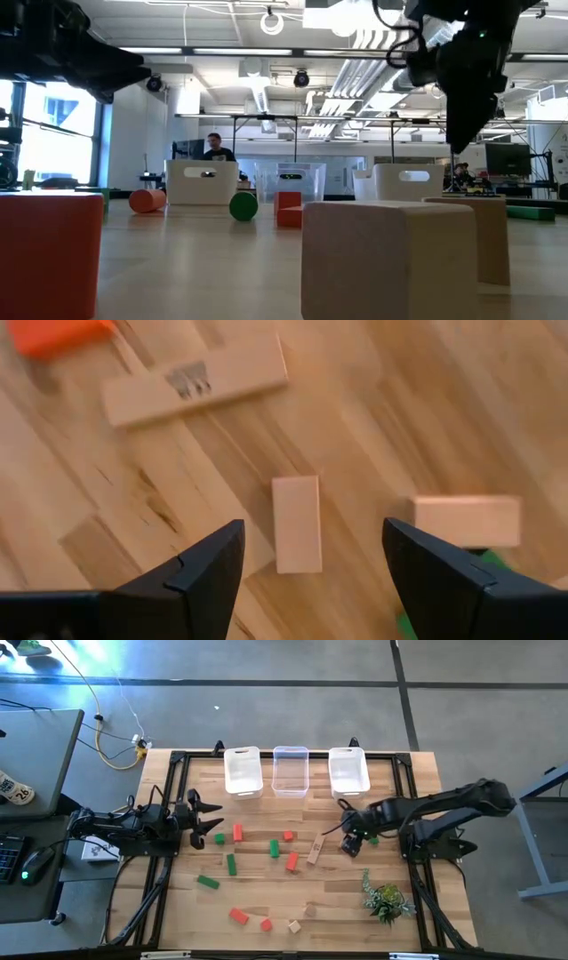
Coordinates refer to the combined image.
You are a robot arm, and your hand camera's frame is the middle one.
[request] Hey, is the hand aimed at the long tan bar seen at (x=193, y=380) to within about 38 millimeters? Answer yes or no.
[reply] no
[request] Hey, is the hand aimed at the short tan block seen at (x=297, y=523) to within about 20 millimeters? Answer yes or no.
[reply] no
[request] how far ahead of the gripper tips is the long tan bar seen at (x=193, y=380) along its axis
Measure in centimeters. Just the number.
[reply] 10.5
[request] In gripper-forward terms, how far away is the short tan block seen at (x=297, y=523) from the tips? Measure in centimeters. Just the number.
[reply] 7.4
